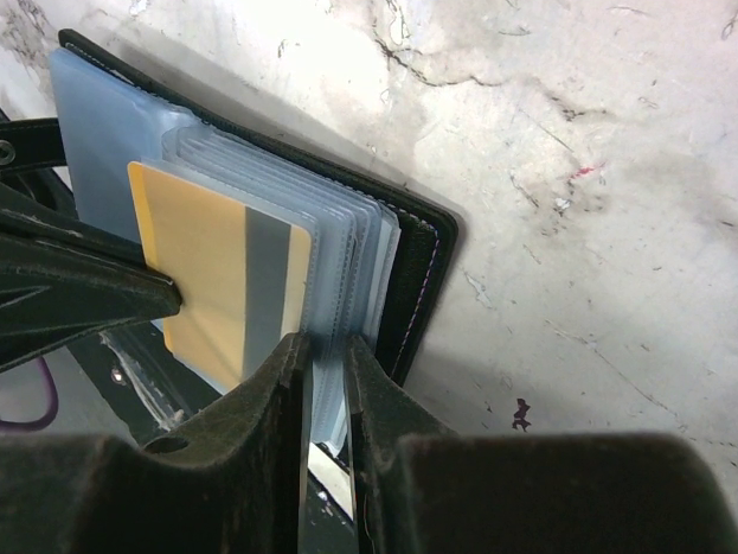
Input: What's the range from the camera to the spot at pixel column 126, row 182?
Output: around 163mm
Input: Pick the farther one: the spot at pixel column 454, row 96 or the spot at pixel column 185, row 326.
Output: the spot at pixel column 185, row 326
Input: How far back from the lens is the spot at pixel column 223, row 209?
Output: around 128mm
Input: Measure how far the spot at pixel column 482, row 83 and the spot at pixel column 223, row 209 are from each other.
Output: around 68mm
